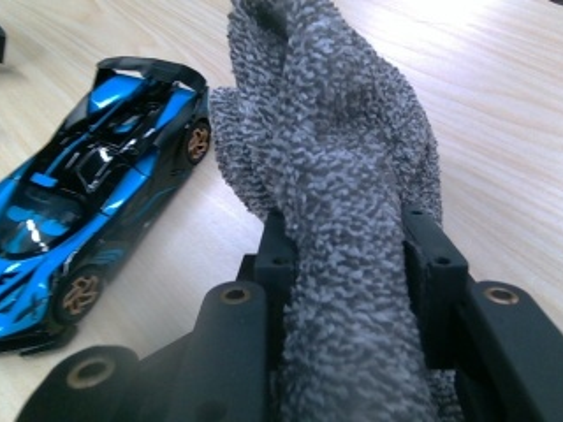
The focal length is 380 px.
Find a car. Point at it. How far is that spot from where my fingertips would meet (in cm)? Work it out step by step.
Where the fingertips would meet: at (341, 232), depth ≈ 11.2 cm
Car: at (37, 243), depth ≈ 15.2 cm
Forward = object depth - fingertip depth = 15.2 - 11.2 = 4.0 cm
Right of the fingertips ≈ -11.8 cm
Down from the fingertips ≈ 0.7 cm
Distance = √(forward² + right² + down²) = √(4.0² + (-11.8)² + 0.7²) = 12.5 cm
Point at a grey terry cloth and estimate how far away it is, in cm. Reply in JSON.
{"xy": [326, 143], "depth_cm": 9.0}
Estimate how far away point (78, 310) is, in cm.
15.5
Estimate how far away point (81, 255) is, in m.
0.150
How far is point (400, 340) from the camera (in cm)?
6.7
